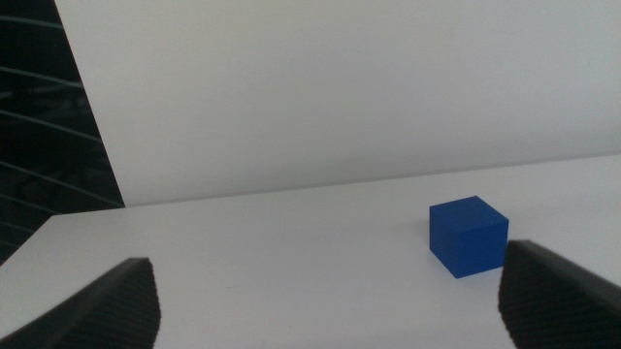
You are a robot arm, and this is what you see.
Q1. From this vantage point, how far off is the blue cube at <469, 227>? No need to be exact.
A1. It's roughly 0.39 m from the lens.

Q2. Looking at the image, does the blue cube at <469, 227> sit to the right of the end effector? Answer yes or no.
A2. yes

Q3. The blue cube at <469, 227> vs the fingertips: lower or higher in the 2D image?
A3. The blue cube at <469, 227> is higher in the 2D image.

